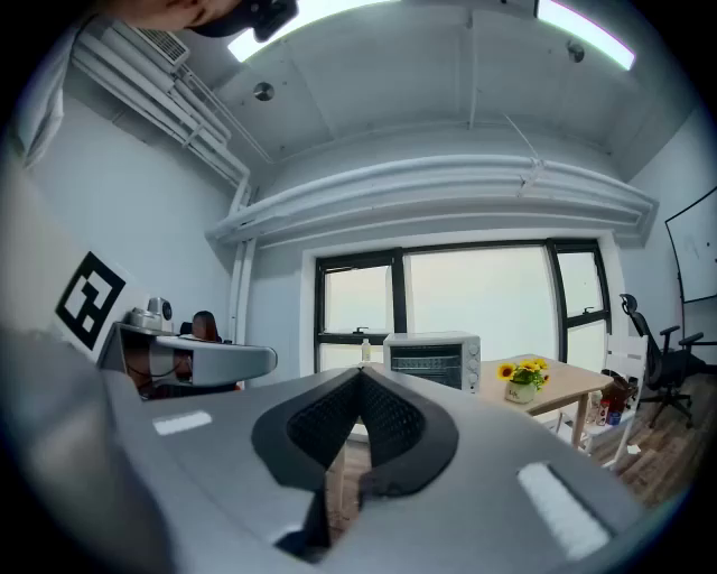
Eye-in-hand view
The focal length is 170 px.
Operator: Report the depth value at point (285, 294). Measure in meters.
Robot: 1.61 metres
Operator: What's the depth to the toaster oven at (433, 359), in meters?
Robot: 0.67 metres
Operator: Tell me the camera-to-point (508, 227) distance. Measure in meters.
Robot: 1.13 metres
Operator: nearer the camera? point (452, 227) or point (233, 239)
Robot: Point (452, 227)
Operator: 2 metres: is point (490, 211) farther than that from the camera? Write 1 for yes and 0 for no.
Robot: 0
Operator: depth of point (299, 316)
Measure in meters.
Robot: 1.51 metres
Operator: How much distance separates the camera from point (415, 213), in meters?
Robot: 1.39 metres
